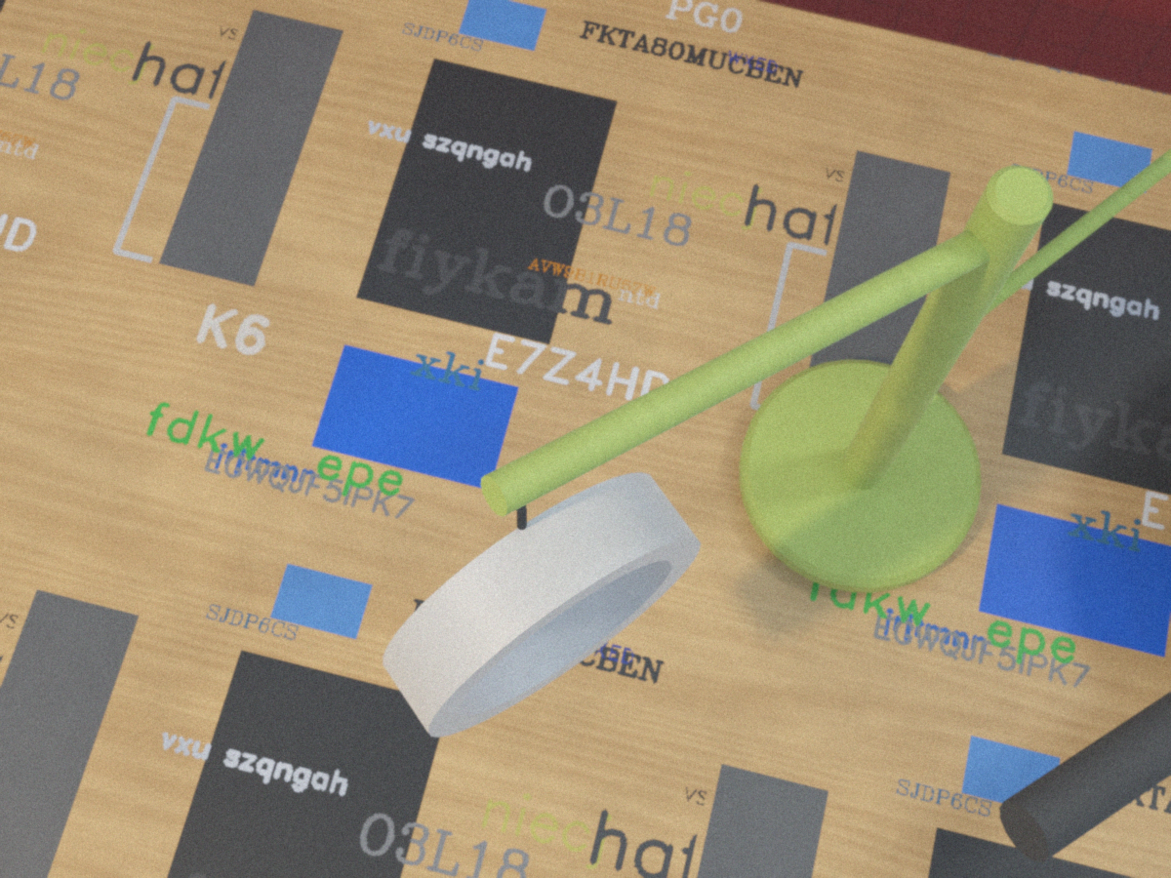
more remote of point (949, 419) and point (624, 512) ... point (949, 419)
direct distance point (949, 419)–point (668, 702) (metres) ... 0.169
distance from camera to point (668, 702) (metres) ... 0.680
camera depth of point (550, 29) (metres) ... 0.786
